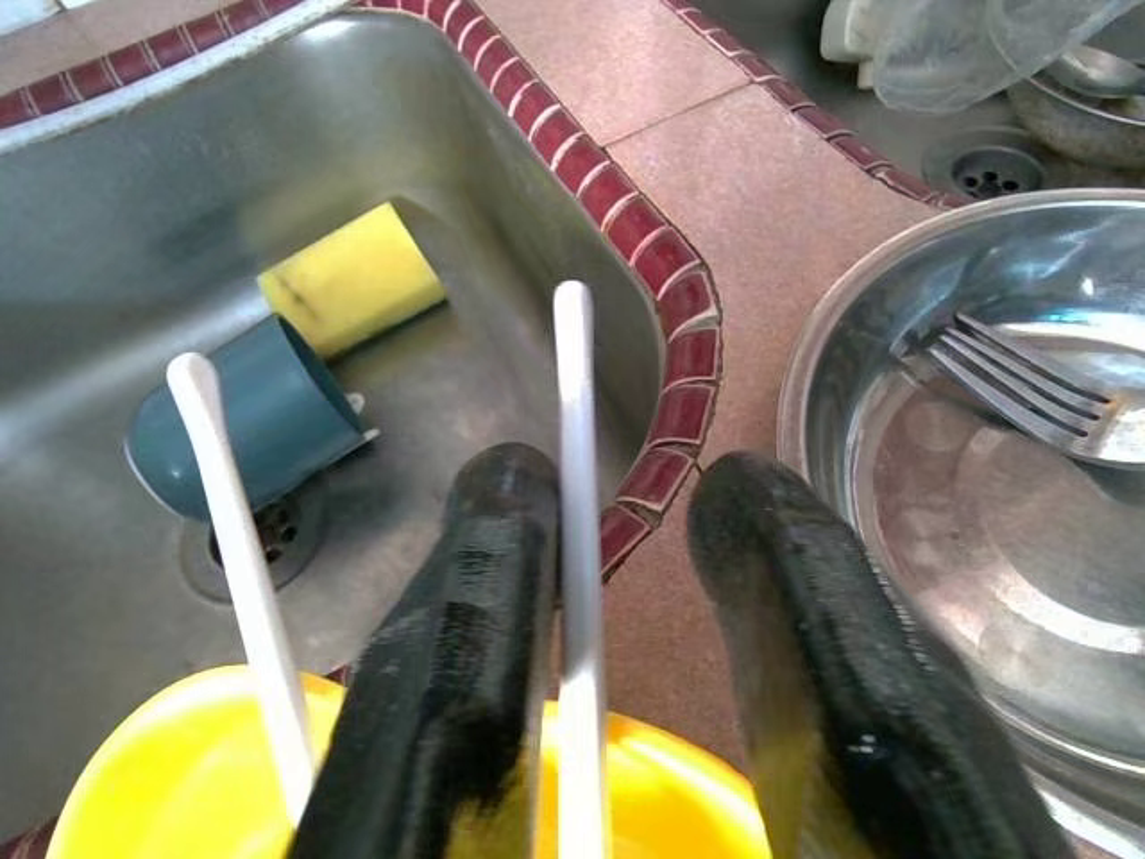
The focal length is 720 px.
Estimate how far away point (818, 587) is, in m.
0.067
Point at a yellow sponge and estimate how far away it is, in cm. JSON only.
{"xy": [364, 278], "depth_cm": 41.3}
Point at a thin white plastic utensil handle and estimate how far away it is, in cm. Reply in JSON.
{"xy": [192, 380], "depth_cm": 12.0}
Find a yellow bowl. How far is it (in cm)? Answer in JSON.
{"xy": [181, 786], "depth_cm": 10.8}
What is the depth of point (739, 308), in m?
0.203
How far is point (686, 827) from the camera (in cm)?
9.0
